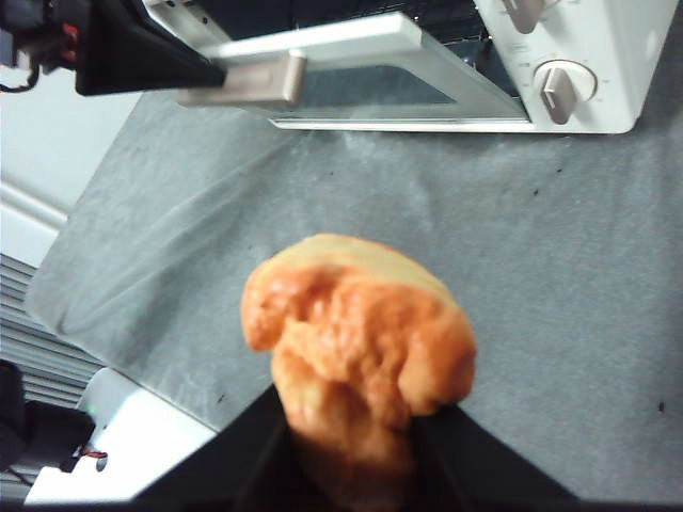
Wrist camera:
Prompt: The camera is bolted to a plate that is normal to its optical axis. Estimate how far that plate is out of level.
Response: 44 degrees

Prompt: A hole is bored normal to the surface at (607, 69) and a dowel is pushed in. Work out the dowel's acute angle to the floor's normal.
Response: 88 degrees

